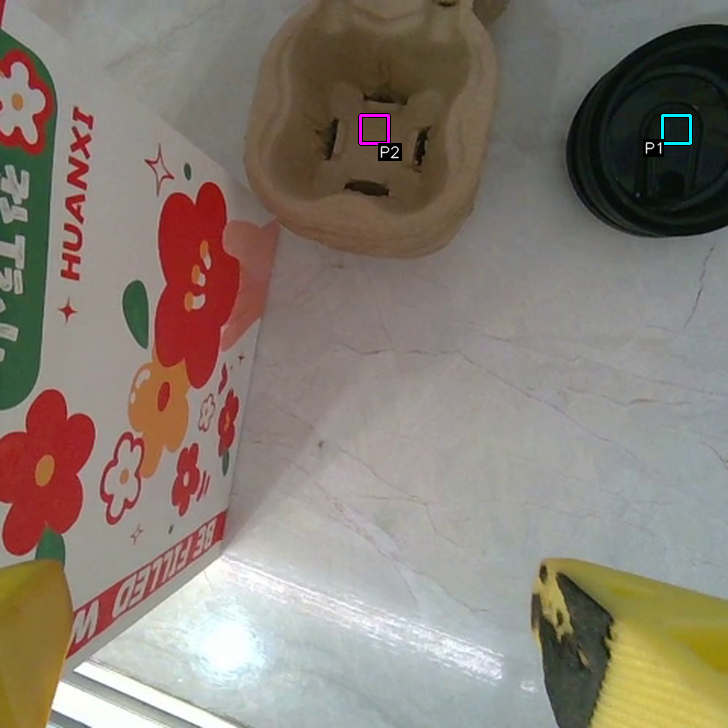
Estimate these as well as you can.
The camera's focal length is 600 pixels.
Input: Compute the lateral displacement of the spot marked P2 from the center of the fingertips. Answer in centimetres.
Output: 4.0 centimeters right.
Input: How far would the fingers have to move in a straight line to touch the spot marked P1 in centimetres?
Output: Approximately 30.3 centimeters.
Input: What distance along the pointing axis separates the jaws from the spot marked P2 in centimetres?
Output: The spot marked P2: 25.5 centimeters.
